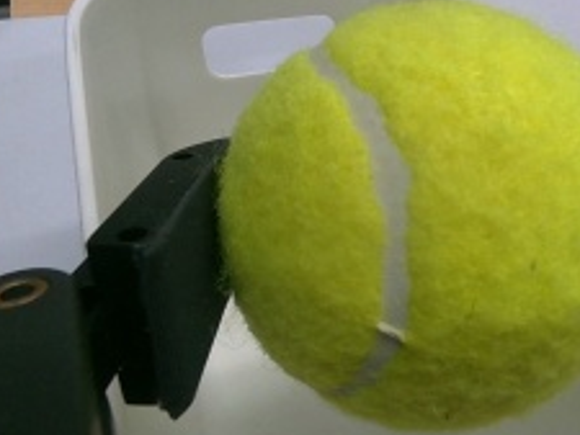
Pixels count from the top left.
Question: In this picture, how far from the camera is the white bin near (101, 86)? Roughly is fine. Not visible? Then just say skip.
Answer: 6 inches

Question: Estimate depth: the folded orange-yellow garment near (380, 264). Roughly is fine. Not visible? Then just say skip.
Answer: skip

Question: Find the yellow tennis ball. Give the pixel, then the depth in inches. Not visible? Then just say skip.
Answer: (434, 204), 3 inches

